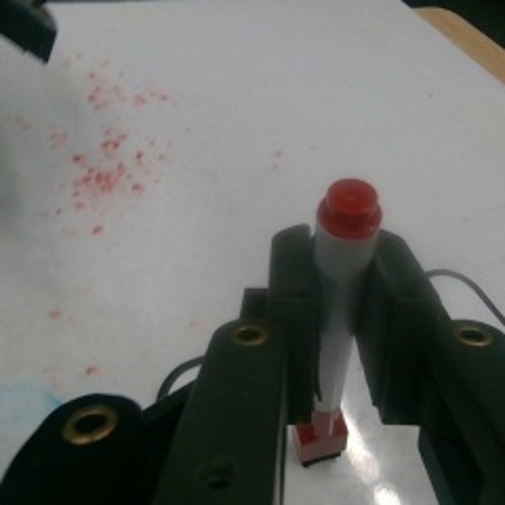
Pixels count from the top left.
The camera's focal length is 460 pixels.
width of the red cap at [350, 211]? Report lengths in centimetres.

1.1

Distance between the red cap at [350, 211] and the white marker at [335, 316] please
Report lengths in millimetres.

26

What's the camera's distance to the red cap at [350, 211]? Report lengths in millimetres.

83

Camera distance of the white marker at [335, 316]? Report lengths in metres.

0.098

